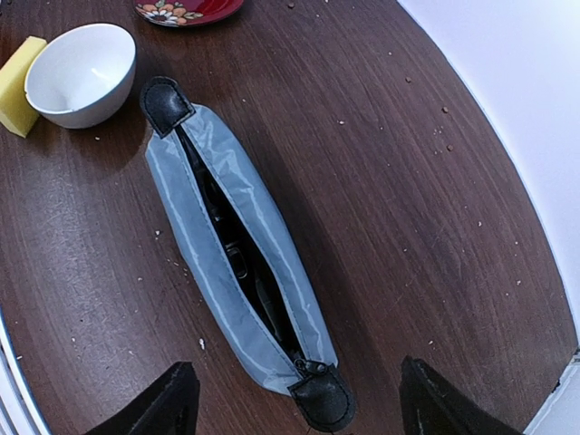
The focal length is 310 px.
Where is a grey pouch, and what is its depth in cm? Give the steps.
Location: (232, 236)
Opposite edges: (196, 279), (287, 233)
Apparent size = √((287 − 196)² + (279 − 233)²) = 102 px
Real size ≈ 6.3 cm
Distance from the camera = focal length × real size / apparent size = 310 × 6.3 / 102 = 19.1 cm
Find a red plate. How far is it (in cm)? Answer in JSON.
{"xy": [164, 13], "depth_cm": 31.8}
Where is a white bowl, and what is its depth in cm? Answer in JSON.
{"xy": [79, 81], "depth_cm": 25.3}
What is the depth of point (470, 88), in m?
0.447
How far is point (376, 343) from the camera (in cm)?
27.6
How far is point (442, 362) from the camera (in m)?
0.288
